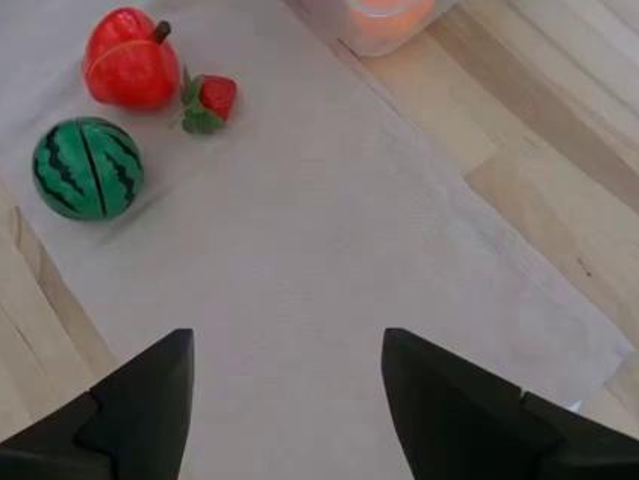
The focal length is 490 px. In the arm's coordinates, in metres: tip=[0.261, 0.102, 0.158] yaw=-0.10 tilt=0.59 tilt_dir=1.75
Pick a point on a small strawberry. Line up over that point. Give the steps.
Small strawberry: at (208, 93)
Spot straight below the gripper: (324, 361)
Gap right in the picture ~ -0.064 m
Gap up in the picture ~ 0.158 m
Picture right, in the arm's axes = (cos(yaw), sin(yaw)) = (cos(-0.10), sin(-0.10)) = (0.995, -0.100)
Picture up, in the arm's axes = (-sin(yaw), cos(yaw)) = (0.100, 0.995)
Move = gap right * picture right + gap up * picture up = -0.064 * (0.995, -0.100) + 0.158 * (0.100, 0.995) = (-0.048, 0.164) m
Goal = tip + move = (0.261, 0.102) + (-0.048, 0.164) = (0.213, 0.266) m
Length of the move = sqrt((-0.048)**2 + 0.164**2) = 0.171 m
Already lined up (within 0.02 m)? 0.171 >= 0.02, so no
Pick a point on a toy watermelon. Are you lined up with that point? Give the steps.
Toy watermelon: at (87, 162)
Spot straight below the gripper: (324, 361)
Gap right in the picture ~ -0.123 m
Gap up in the picture ~ 0.105 m
Picture right, in the arm's axes = (cos(yaw), sin(yaw)) = (cos(-0.10), sin(-0.10)) = (0.995, -0.100)
Picture up, in the arm's axes = (-sin(yaw), cos(yaw)) = (0.100, 0.995)
Move = gap right * picture right + gap up * picture up = -0.123 * (0.995, -0.100) + 0.105 * (0.100, 0.995) = (-0.112, 0.117) m
Goal = tip + move = (0.261, 0.102) + (-0.112, 0.117) = (0.149, 0.219) m
Length of the move = sqrt((-0.112)**2 + 0.117**2) = 0.162 m
Lined up (within 0.02 m)? 0.162 >= 0.02, so no
